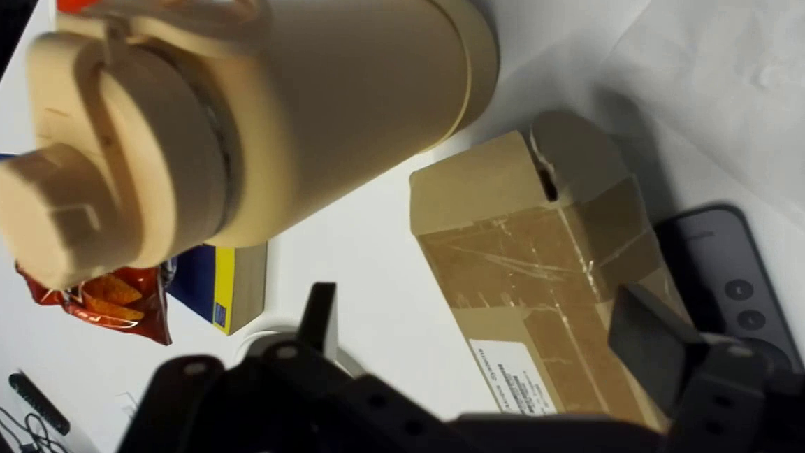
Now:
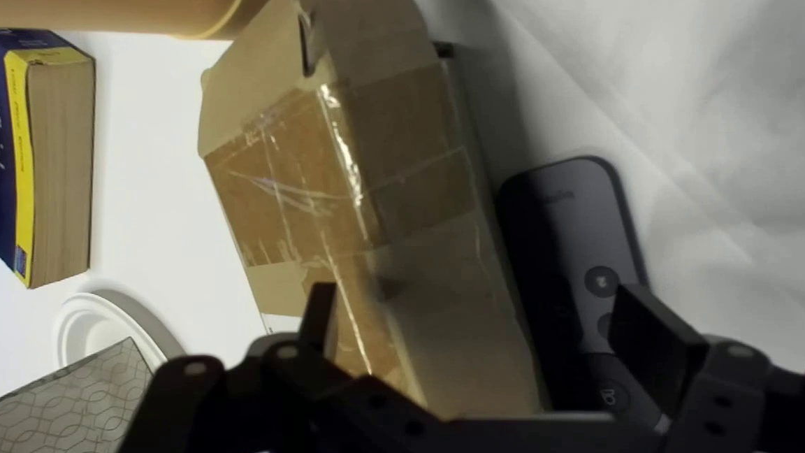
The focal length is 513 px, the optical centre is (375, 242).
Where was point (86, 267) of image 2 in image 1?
[262, 310]
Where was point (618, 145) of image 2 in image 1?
[743, 197]
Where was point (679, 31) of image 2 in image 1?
[785, 123]
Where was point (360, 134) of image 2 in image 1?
[590, 232]
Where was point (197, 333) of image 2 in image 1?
[377, 355]
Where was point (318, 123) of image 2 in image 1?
[558, 227]
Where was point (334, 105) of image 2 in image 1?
[572, 217]
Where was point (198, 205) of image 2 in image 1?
[372, 256]
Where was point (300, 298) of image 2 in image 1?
[520, 330]
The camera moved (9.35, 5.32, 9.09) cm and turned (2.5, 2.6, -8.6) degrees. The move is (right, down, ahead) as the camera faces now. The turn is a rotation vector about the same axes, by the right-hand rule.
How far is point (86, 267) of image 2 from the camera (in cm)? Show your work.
Same point in image 1: (262, 310)
Lens distortion: small
Without the rotation = (262, 310) rotated by (-2.5, -2.6, 8.6) degrees = (226, 314)
Shift in x = 226 - 86 = 140 px
Pixels from centre = 226 - 375 = -149 px
Depth = (focal length · move right - pixels from centre · move ahead) / shift = (513 · 9.35 - (-149) · 9.09) / 140 = (4796.55 - (-1354.41)) / 140 = 6150.96 / 140 = 43.9 cm
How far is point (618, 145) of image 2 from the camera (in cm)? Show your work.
Same point in image 1: (743, 197)
Lens distortion: small
Without the rotation = (743, 197) rotated by (-2.5, -2.6, 8.6) degrees = (710, 272)
Shift in y = 272 - 145 = 127 px
Pixels from centre = 272 - 242 = 30 px
Depth = (focal length · move down - pixels from centre · move ahead) / shift = (513 · 5.32 - 30 · 9.09) / 127 = (2729.16 - 272.7) / 127 = 2456.46 / 127 = 19.3 cm
